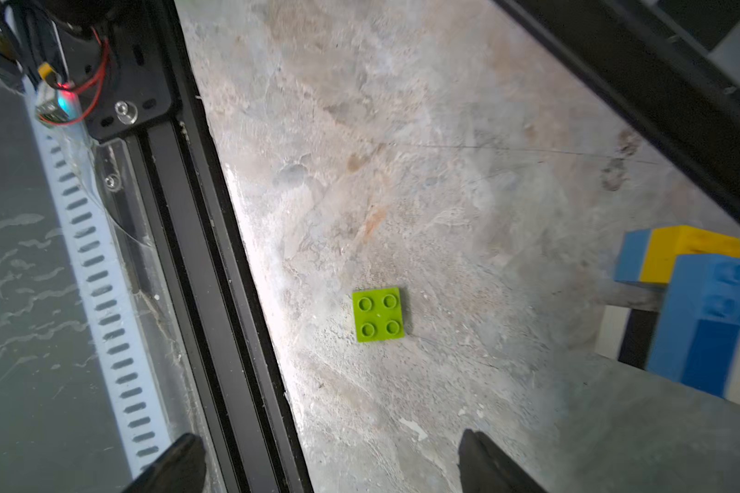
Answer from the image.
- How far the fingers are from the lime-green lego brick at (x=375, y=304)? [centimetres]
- 12.6 centimeters.
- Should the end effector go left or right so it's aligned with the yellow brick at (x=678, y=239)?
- Right.
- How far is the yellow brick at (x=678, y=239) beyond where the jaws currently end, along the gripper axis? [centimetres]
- 10.1 centimeters.
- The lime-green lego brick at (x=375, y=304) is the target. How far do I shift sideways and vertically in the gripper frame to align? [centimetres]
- Right by 3.2 centimeters, down by 2.7 centimeters.
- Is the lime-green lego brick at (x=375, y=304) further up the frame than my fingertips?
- Yes.
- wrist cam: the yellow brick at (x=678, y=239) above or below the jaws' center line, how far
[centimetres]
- Up by 2.6 centimeters.
